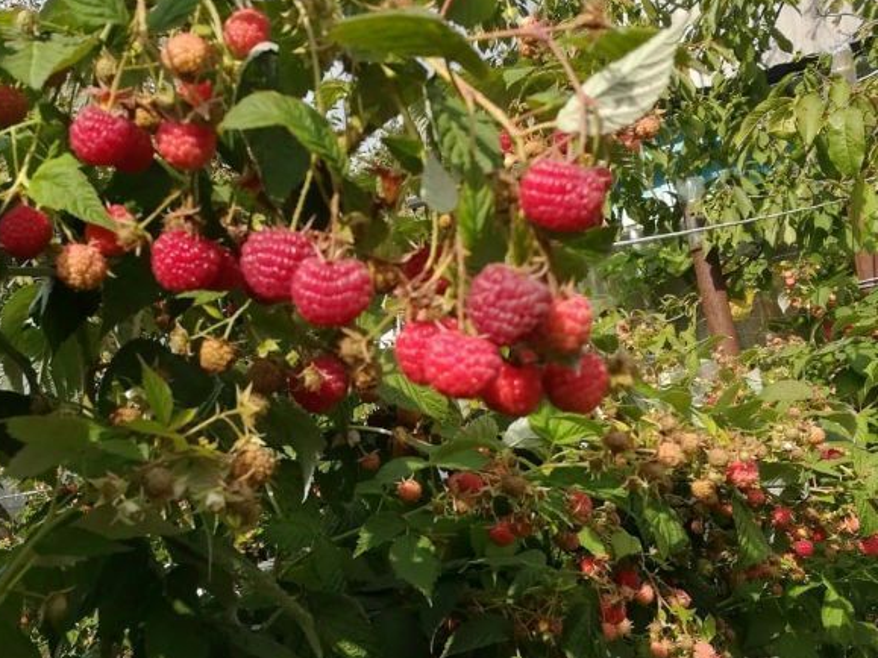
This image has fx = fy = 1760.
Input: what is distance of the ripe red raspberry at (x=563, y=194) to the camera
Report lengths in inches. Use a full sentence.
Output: The camera sees the ripe red raspberry at (x=563, y=194) at a depth of 17.7 inches.
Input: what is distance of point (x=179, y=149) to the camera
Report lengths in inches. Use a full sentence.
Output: The camera sees point (x=179, y=149) at a depth of 20.1 inches.
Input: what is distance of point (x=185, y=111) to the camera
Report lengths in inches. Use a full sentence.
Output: The camera sees point (x=185, y=111) at a depth of 20.7 inches.
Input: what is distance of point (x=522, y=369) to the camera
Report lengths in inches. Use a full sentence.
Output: The camera sees point (x=522, y=369) at a depth of 18.7 inches.
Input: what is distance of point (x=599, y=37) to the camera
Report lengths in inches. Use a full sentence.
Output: The camera sees point (x=599, y=37) at a depth of 19.0 inches.
